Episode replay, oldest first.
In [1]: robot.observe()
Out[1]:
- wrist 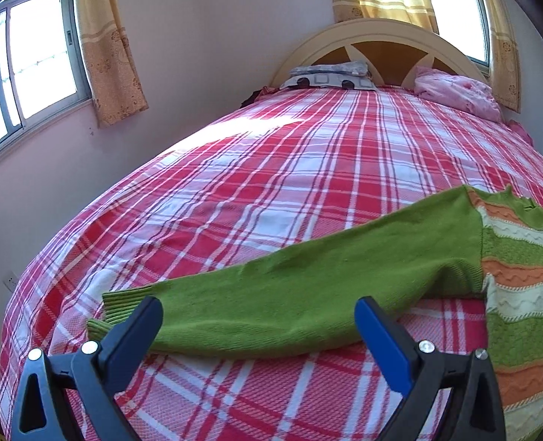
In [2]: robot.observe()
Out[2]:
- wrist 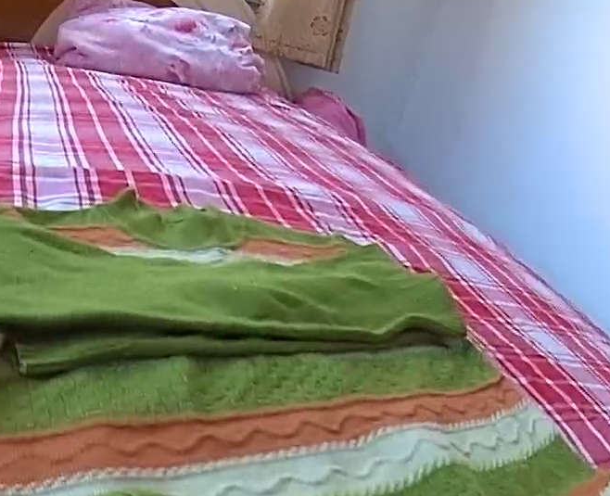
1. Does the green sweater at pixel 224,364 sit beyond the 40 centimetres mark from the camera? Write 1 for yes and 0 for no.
0
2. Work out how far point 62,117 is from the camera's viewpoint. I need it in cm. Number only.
82.4
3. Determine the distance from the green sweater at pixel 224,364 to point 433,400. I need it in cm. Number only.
14.5
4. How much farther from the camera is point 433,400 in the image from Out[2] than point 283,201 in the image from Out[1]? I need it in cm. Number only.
7.2
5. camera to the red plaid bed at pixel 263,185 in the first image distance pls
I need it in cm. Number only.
33.6
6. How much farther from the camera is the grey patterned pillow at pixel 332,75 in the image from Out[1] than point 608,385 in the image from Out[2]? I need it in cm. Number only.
61.2
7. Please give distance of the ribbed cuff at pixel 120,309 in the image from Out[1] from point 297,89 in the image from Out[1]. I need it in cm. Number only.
140.2
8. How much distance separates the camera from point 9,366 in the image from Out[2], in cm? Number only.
26.7
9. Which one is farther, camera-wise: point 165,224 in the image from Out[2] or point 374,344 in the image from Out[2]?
point 165,224 in the image from Out[2]
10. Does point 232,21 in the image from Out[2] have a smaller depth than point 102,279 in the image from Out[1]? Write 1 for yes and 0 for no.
0
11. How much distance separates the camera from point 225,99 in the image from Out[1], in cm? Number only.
181.6
